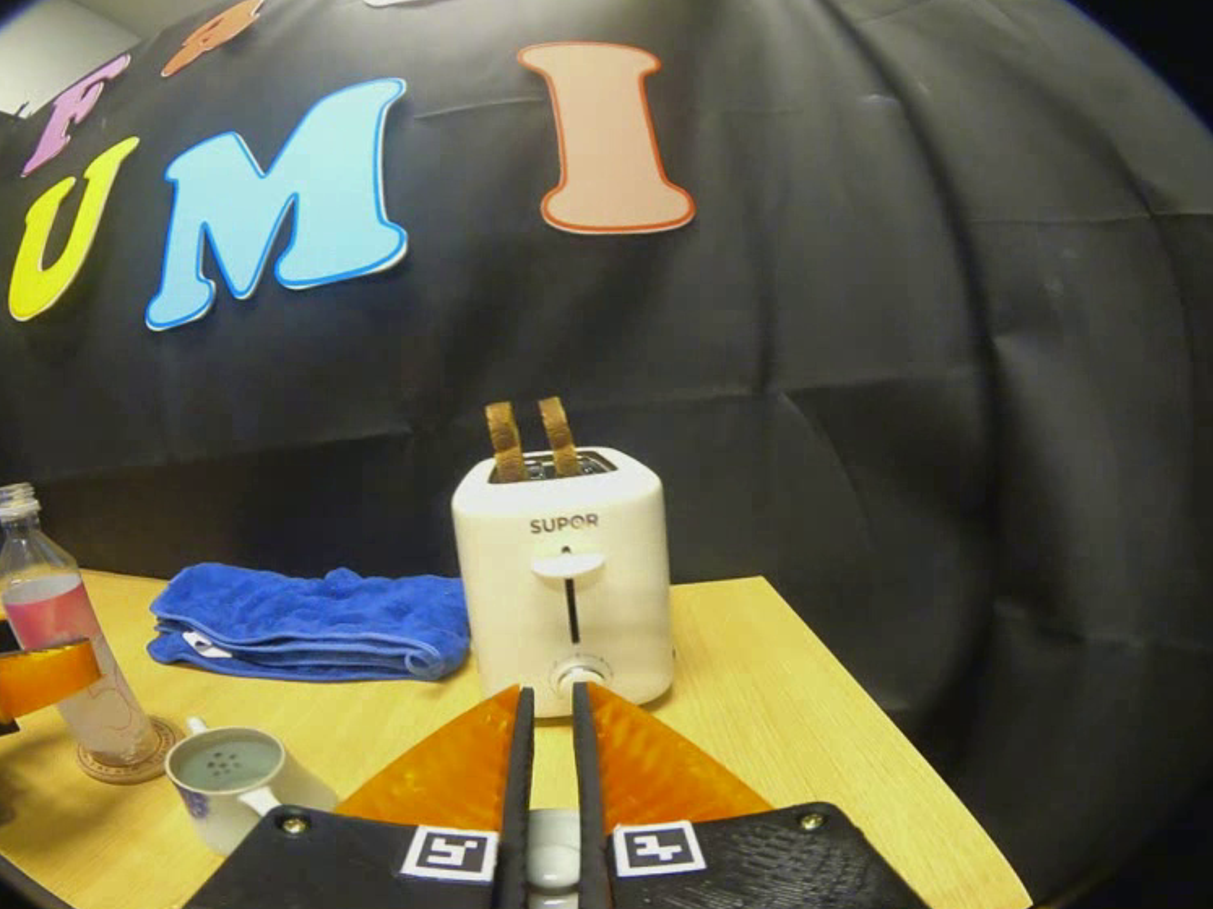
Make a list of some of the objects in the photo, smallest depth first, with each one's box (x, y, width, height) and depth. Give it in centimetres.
white toaster: [451, 446, 223, 271], 26.5 cm
blue towel: [148, 563, 321, 119], 37.7 cm
blue letter M: [145, 78, 263, 253], 45.1 cm
orange letter I: [518, 42, 177, 192], 46.3 cm

